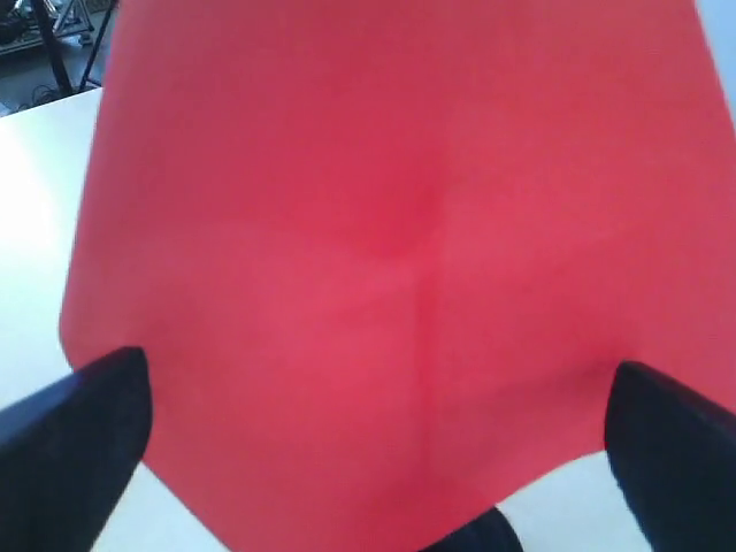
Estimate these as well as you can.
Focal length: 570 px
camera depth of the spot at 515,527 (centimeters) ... 20.3
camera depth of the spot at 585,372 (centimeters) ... 10.7
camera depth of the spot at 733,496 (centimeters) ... 6.7
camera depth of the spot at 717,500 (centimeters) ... 6.9
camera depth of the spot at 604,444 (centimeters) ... 9.9
